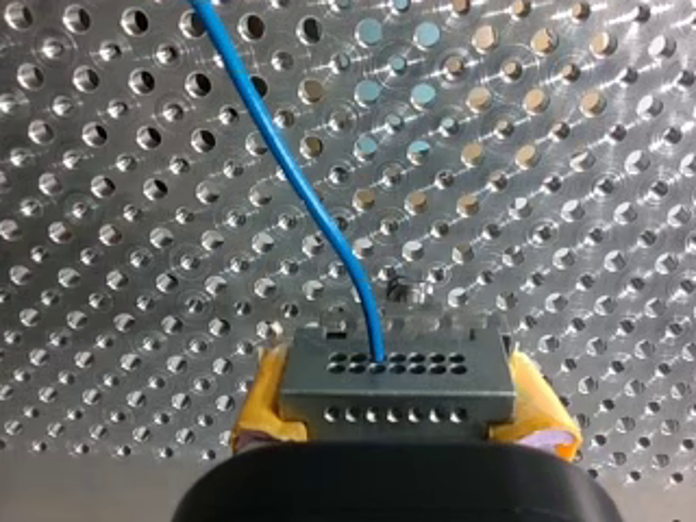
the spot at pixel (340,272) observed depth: 27 centimeters.
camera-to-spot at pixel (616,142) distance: 24 centimeters.
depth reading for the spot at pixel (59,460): 32 centimeters.
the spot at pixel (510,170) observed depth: 24 centimeters.
